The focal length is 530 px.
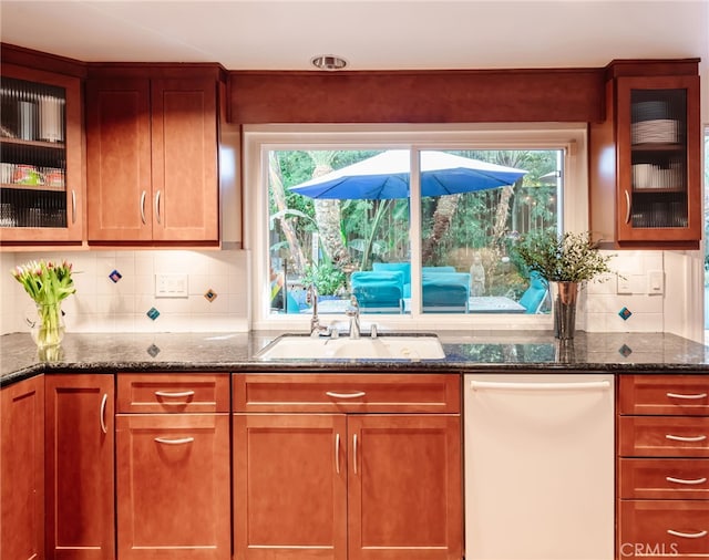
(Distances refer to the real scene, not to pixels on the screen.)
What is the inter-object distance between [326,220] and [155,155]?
95cm

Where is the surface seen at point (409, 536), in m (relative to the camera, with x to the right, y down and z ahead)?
(0.22, 1.01, 2.07)

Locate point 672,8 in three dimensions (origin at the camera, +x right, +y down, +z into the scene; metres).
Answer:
(1.20, -1.02, 1.98)

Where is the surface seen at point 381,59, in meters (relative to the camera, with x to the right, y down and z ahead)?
(0.12, -1.02, 2.43)

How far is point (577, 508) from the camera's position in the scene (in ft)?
6.72

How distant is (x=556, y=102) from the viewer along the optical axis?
2.55 metres

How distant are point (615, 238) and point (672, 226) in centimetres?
26

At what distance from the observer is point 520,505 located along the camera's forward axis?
6.78 ft

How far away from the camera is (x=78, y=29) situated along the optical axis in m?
2.13

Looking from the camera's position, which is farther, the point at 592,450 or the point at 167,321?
the point at 167,321

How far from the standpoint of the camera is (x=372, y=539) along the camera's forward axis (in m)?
2.08

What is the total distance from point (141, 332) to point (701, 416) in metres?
2.57

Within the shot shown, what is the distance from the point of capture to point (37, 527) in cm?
204

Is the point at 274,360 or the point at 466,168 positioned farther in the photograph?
the point at 466,168

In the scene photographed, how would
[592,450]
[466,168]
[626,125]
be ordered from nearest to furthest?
[592,450]
[626,125]
[466,168]

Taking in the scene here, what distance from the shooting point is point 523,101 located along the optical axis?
256cm

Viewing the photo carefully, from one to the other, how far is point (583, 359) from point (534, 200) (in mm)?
1061

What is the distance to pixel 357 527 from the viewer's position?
2.07m

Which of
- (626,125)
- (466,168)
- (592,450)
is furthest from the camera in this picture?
(466,168)

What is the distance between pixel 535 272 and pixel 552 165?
59 centimetres

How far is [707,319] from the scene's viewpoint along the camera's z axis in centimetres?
280

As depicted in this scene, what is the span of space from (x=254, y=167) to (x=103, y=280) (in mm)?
999
